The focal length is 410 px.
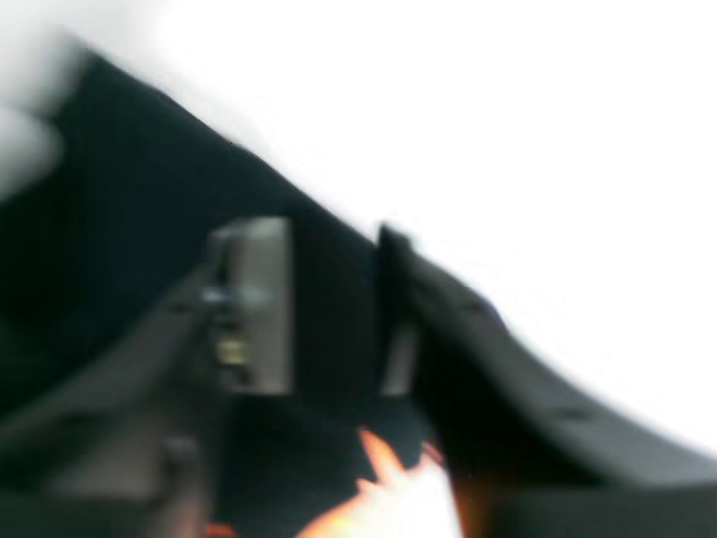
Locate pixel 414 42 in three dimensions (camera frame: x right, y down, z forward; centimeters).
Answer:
(3.3, -13.9, 25.4)

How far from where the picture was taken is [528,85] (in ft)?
0.830

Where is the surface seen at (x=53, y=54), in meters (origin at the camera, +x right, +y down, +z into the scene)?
(-0.183, -0.129, 0.231)

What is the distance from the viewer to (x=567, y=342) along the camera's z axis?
22.6cm

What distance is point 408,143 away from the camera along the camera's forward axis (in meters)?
0.240

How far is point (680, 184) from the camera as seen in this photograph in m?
0.248

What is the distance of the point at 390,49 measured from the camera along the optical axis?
0.825ft

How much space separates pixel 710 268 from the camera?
239 mm

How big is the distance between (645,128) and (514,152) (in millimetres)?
81

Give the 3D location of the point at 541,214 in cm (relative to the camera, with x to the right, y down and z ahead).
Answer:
(10.2, -3.1, 23.8)

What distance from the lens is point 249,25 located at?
24.7 cm

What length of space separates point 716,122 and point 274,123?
26.2 cm

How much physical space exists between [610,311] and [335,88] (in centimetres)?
19.8

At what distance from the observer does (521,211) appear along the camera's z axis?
0.238m

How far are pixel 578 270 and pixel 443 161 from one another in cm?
9.5

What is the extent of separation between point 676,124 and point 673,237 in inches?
2.77

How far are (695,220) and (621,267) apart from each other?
54 mm

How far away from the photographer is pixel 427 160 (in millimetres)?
239
